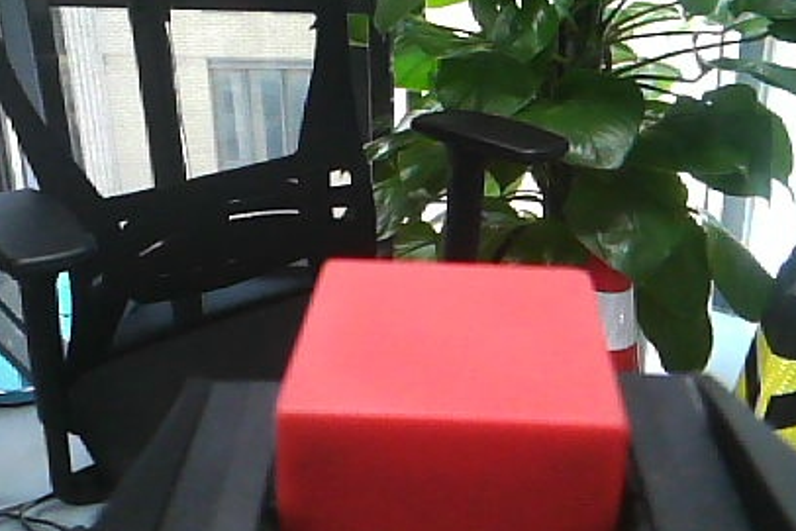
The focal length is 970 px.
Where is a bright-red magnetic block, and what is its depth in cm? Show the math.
Position in the image: (451, 426)
Edge pixels: (276, 465), (621, 477)
Span in the image = √((621 − 276)² + (477 − 465)²) = 345 px
True span ≈ 3.1 cm
Depth = focal length × true span / span in the image = 970 × 3.1 / 345 = 8.7 cm
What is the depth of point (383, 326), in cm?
9.6
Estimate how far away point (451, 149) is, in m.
1.273
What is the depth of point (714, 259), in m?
1.492
